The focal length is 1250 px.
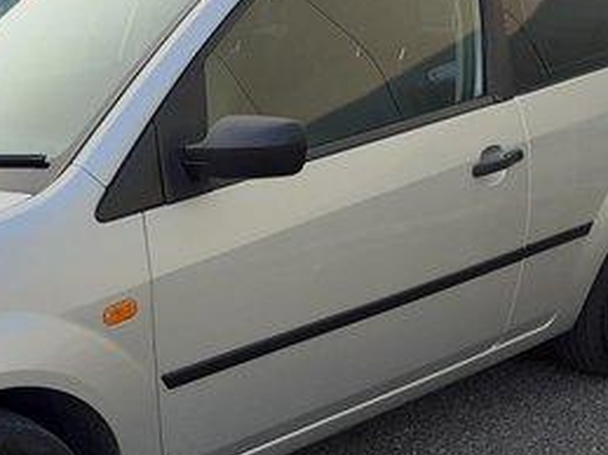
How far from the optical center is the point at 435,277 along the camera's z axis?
3529 millimetres

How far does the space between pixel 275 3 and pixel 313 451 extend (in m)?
1.45

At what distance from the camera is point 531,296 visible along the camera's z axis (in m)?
3.97

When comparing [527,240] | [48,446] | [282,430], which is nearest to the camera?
[48,446]

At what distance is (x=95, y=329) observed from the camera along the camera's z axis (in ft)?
8.70

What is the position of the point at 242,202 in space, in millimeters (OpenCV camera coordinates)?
(-145, -58, 2956)

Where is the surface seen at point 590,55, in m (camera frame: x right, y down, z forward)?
(0.90, -0.54, 4.14)

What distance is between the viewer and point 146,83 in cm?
286

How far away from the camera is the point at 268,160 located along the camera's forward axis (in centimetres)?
277

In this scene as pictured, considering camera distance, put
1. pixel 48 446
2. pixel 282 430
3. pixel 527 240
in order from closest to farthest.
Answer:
pixel 48 446, pixel 282 430, pixel 527 240

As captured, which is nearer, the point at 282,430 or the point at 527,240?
the point at 282,430

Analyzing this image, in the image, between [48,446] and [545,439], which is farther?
[545,439]

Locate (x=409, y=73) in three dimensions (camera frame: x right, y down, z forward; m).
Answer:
(0.29, -0.42, 3.53)

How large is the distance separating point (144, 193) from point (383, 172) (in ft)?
2.55

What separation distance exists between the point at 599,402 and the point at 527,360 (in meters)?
0.39

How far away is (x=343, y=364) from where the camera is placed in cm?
332

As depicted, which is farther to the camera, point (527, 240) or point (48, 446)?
point (527, 240)

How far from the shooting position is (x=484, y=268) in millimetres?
3701

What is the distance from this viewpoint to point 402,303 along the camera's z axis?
3.44m

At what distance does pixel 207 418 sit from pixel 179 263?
0.42 m

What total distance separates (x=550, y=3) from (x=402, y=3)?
2.20ft

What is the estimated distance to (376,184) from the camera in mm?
3286

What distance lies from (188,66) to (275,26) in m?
0.36
